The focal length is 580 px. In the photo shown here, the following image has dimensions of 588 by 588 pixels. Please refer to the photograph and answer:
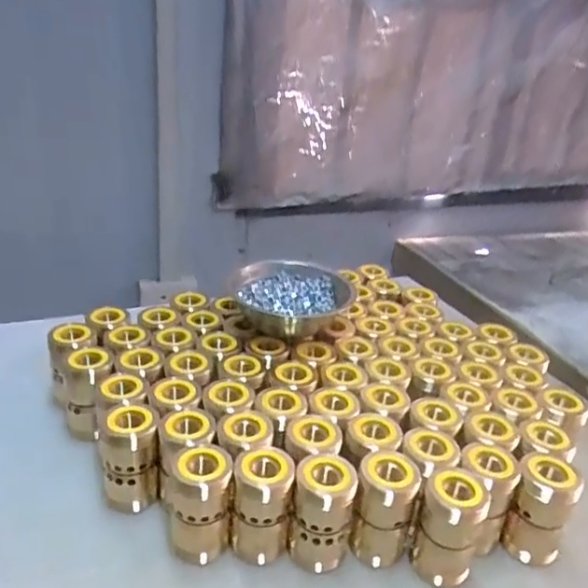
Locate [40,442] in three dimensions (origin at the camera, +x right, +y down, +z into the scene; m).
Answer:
(-0.215, 0.126, 0.491)

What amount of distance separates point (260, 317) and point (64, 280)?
1.917 feet

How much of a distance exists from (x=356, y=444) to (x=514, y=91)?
92.2 cm

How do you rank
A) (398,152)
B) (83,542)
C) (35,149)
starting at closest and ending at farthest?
(83,542) → (35,149) → (398,152)

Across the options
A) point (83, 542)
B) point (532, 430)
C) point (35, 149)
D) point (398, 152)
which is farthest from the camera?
point (398, 152)

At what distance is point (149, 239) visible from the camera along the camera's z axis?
0.97 m

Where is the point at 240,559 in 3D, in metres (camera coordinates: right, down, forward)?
(-0.038, 0.187, 0.407)

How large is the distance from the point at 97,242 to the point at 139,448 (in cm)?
56.1

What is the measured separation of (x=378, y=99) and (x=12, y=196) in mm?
645

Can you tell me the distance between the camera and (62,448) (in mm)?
492

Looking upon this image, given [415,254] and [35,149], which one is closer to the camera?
[35,149]

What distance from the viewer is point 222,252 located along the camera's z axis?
3.306 feet

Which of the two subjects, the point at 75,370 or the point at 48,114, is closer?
the point at 75,370

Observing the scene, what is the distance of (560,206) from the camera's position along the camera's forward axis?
1358mm

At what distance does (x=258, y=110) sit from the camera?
959mm

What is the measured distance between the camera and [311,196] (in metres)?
1.03

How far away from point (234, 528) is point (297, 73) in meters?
0.83

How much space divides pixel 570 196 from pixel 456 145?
396 millimetres

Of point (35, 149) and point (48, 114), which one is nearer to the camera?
point (48, 114)

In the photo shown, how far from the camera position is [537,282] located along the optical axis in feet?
3.23

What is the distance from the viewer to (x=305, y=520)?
38.6 centimetres

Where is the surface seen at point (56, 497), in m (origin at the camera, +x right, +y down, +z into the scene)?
(-0.182, 0.156, 0.444)

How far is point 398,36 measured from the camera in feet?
3.27
